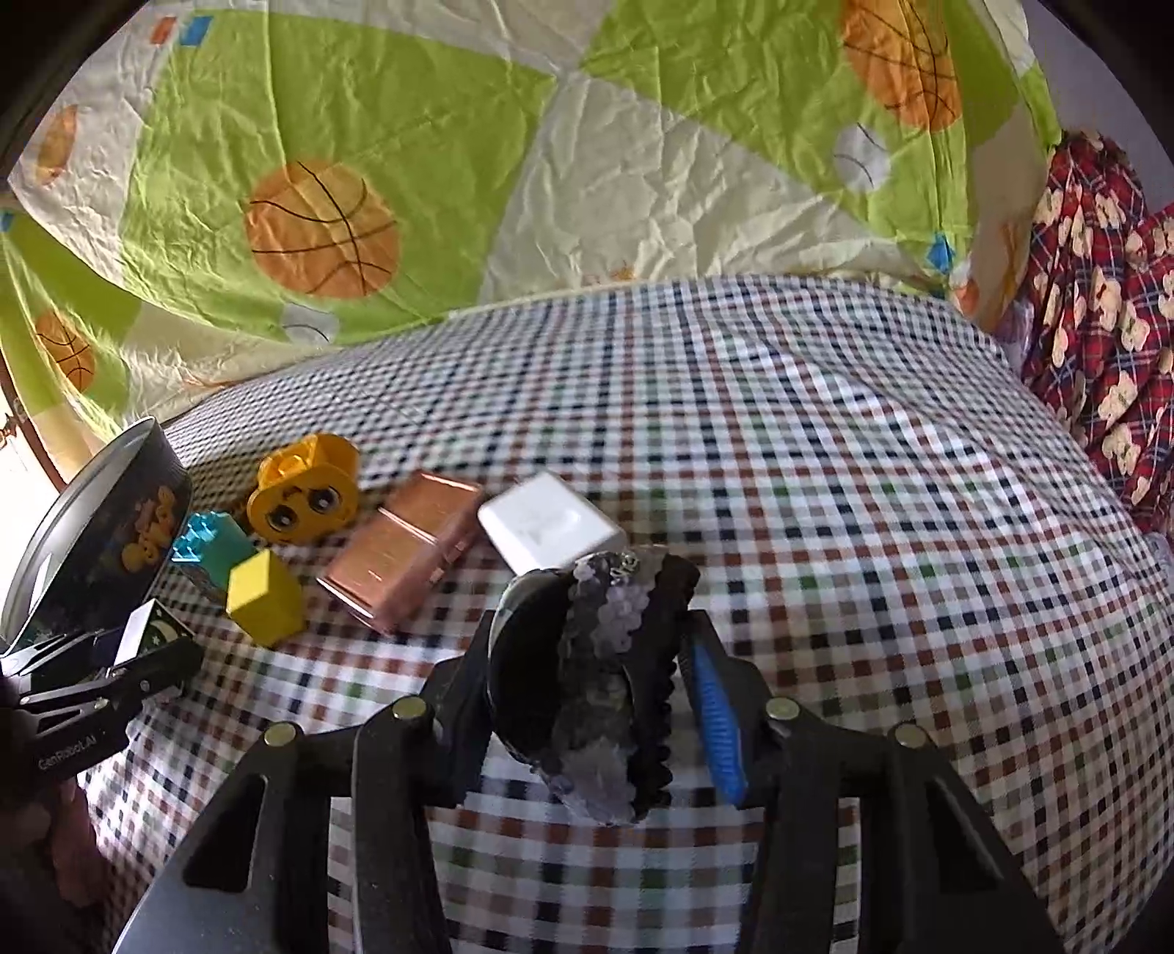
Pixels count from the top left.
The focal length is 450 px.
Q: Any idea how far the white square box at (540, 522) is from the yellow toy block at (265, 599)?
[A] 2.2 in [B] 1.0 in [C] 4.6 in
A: C
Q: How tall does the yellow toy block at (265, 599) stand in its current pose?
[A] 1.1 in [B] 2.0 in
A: A
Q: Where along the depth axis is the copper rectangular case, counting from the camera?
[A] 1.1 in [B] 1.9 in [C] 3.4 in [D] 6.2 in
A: D
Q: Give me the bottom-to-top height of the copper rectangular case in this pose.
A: 0.7 in
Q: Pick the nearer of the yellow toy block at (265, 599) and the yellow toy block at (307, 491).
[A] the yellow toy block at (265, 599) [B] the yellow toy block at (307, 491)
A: A
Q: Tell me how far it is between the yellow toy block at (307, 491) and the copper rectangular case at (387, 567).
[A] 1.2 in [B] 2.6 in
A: B
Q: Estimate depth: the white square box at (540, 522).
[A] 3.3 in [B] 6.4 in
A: B
